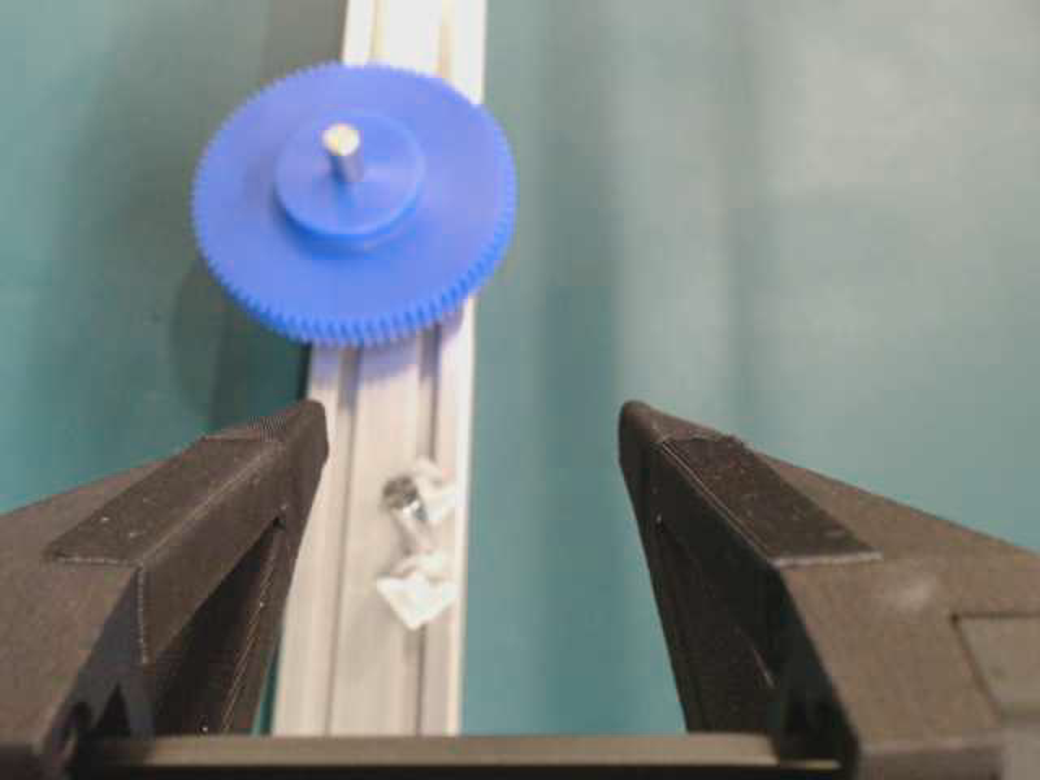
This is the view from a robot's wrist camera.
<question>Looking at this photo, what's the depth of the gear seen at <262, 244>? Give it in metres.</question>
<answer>0.37</answer>
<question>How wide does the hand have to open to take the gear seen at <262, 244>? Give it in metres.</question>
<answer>0.12</answer>
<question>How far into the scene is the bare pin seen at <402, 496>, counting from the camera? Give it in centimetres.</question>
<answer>31</answer>
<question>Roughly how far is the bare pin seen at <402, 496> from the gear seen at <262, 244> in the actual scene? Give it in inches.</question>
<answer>5</answer>
